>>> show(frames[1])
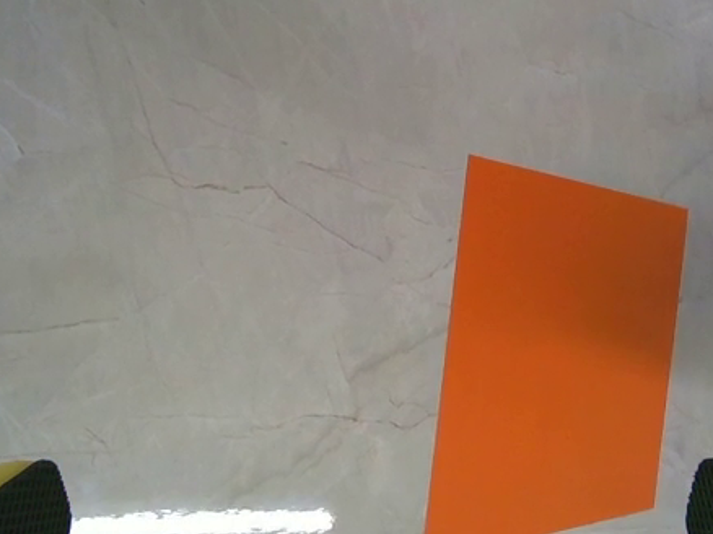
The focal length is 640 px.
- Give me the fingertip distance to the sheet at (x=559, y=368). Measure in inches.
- 10.6in
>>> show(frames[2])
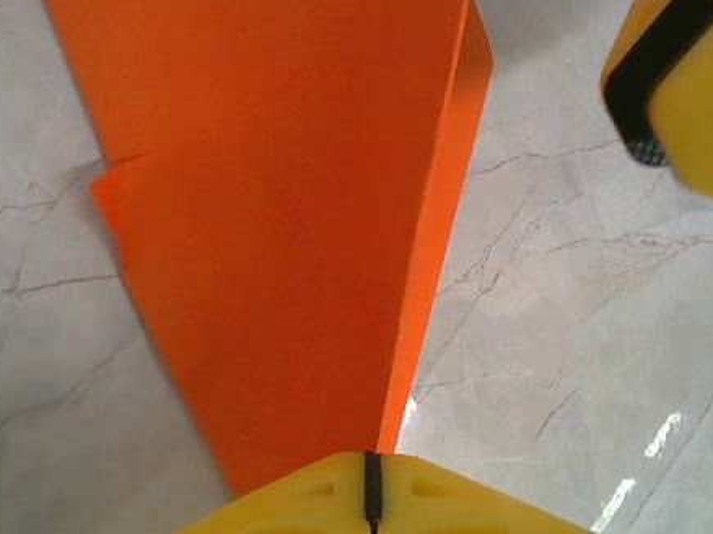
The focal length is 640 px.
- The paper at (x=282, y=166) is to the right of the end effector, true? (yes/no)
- no
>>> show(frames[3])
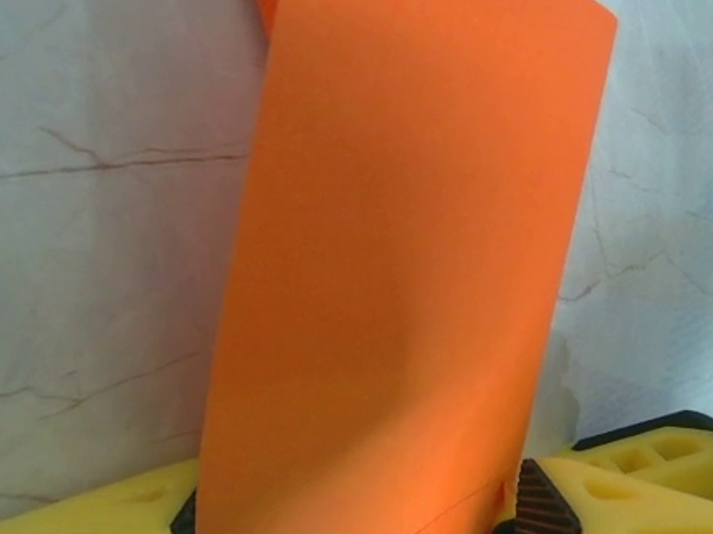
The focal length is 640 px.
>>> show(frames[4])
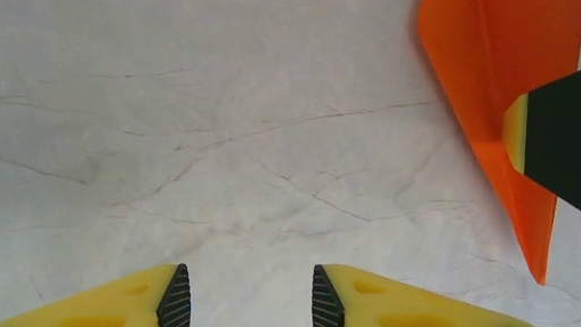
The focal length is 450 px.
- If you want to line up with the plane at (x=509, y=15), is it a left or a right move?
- right
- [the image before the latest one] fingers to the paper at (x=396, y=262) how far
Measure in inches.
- 1.3in
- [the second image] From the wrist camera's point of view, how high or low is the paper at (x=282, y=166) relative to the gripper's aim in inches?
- up: 1.6in
